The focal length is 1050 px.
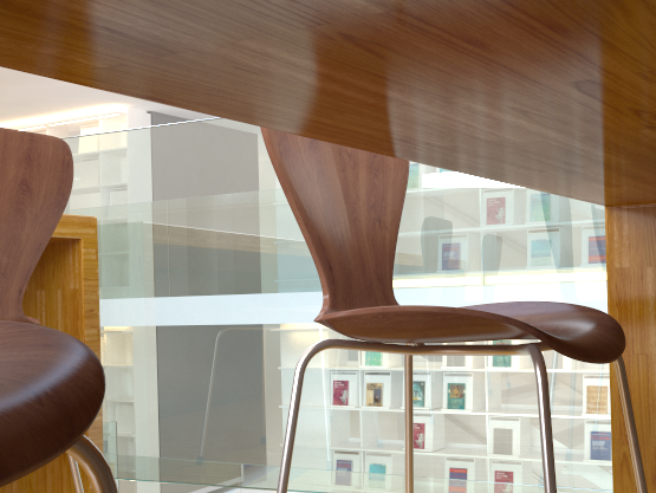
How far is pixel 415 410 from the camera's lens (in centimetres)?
197

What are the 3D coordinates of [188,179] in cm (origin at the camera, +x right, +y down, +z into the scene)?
(-29, -14, 221)

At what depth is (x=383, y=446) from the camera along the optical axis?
1998 mm

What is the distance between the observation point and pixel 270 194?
2.12 meters

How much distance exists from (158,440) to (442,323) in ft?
4.06

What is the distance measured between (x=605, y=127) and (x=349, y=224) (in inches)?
19.2

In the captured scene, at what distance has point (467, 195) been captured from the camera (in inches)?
76.7

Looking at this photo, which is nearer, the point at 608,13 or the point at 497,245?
the point at 608,13

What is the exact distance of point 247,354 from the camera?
2130 millimetres

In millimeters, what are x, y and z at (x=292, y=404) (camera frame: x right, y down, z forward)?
(-42, 187, 1226)

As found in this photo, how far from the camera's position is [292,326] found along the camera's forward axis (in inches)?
82.3

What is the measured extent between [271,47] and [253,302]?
5.05 ft

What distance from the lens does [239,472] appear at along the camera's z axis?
2.13 m

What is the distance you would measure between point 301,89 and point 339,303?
601mm

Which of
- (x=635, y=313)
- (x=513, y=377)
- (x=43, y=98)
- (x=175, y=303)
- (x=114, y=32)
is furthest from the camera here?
(x=43, y=98)

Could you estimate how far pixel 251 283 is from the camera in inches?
84.0

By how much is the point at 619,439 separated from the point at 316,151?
2.58 ft

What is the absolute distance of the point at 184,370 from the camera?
2194 millimetres

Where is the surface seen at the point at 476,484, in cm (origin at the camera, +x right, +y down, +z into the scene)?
(27, 43, 192)

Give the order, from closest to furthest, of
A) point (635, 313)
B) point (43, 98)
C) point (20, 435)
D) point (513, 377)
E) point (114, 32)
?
point (20, 435) < point (114, 32) < point (635, 313) < point (513, 377) < point (43, 98)

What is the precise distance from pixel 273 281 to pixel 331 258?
2.66ft

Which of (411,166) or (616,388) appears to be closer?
(616,388)
